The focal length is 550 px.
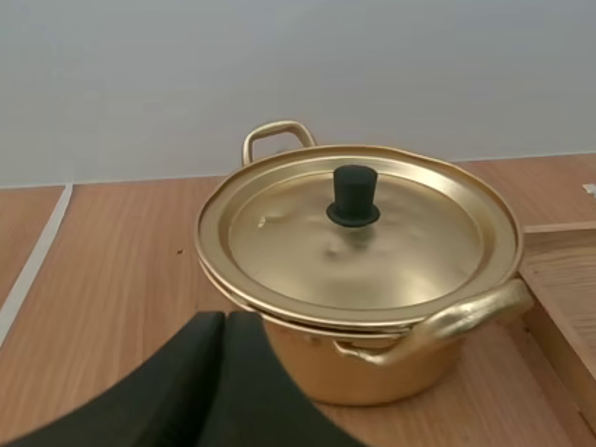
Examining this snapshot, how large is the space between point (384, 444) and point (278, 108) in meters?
0.29

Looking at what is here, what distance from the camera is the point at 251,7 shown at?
0.42 meters

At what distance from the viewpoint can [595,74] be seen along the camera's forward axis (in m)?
0.48

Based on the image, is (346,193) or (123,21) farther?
(123,21)

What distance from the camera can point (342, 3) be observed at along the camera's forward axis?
42.5cm

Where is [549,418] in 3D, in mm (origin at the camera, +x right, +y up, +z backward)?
(124, -96, -275)

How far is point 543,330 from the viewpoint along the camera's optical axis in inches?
12.17

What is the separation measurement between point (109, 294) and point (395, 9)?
308 mm

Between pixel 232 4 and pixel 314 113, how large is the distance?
0.12 meters

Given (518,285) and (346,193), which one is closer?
(518,285)

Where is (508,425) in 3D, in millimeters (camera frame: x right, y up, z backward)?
(103, -98, -272)

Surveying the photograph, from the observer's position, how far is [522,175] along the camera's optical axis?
48.9 cm

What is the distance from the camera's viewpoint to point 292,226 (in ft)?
0.94

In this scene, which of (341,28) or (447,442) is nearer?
(447,442)

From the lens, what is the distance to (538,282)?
325 mm

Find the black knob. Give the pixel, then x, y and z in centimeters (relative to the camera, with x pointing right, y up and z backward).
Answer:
(356, 197), at (2.9, 1.3, -27.6)

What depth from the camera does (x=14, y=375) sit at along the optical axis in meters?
0.30

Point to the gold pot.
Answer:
[335,366]

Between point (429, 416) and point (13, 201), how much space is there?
1.239 ft
